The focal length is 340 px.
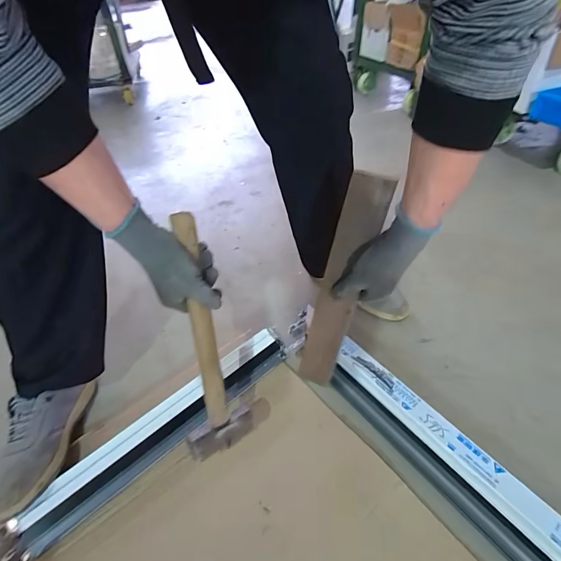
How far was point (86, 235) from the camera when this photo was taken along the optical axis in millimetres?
524

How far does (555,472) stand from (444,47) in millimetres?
974

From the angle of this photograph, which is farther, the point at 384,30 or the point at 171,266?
the point at 384,30

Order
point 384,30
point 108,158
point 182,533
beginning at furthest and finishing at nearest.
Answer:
point 384,30, point 182,533, point 108,158

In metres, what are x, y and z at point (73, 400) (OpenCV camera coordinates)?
(-0.401, 0.232, 0.630)

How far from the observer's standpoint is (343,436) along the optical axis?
0.624 metres

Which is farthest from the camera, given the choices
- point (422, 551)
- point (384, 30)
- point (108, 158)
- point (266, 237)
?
point (384, 30)

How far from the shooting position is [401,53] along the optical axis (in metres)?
1.848

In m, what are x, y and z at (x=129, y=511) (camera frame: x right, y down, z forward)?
(-0.256, 0.389, 0.554)

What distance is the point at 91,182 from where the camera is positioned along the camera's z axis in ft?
1.126

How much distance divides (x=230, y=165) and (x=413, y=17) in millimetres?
1179

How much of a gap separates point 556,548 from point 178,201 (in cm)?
133.9

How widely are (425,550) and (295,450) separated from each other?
0.240m

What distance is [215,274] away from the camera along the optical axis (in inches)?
18.79

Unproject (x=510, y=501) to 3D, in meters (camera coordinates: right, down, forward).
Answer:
(0.320, 0.309, 0.495)

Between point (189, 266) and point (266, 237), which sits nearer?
point (189, 266)

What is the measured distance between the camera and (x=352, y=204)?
19.00 inches

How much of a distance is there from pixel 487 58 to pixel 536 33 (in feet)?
0.108

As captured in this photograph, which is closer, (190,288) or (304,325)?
(190,288)

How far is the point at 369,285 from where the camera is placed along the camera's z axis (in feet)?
1.628

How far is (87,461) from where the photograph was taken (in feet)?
1.853

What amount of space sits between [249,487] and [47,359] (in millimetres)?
429

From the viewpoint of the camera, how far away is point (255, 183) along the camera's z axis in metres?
1.347
